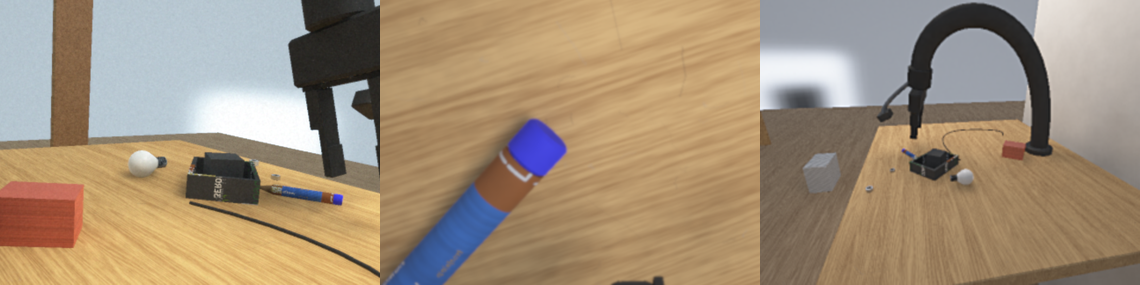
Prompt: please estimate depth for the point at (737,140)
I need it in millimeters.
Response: It's 133 mm away.

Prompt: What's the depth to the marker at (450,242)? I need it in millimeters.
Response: Roughly 116 mm from the viewpoint.

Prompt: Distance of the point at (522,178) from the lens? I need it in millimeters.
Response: 112 mm, roughly.

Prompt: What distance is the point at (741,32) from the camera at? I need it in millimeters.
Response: Approximately 121 mm.

